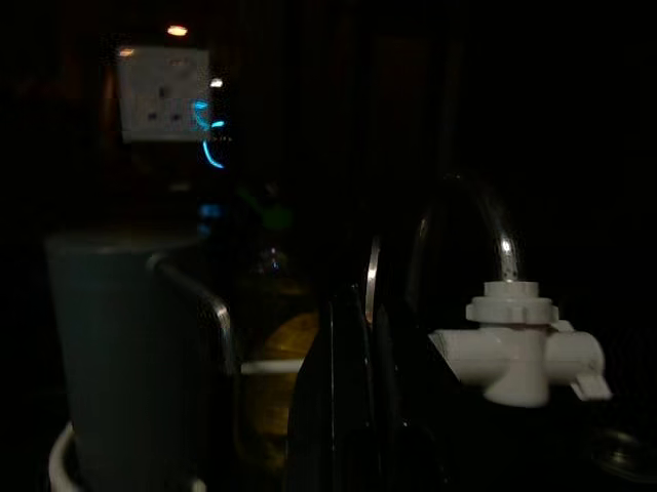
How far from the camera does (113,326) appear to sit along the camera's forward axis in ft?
0.76

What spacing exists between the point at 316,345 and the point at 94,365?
211mm

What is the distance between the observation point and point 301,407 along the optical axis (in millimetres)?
69

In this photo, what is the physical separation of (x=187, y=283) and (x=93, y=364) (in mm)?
76

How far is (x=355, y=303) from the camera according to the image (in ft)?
0.30

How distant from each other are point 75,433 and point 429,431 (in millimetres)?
281

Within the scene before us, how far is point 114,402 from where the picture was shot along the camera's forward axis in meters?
0.24

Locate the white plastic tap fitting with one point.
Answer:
(519,349)

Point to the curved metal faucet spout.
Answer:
[506, 252]

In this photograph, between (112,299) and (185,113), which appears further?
(185,113)

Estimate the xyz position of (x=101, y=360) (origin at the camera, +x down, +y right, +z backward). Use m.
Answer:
(0.069, -0.130, -0.236)

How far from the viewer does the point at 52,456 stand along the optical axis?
287mm

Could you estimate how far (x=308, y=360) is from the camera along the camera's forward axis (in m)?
0.08

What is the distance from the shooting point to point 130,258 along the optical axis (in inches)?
8.86

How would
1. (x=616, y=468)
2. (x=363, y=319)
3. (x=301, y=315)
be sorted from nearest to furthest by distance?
(x=363, y=319)
(x=301, y=315)
(x=616, y=468)

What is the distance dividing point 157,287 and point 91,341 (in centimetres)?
4.7

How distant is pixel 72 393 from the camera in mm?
250

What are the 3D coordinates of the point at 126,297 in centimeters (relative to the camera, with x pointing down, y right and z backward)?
(3.2, -11.2, -22.9)
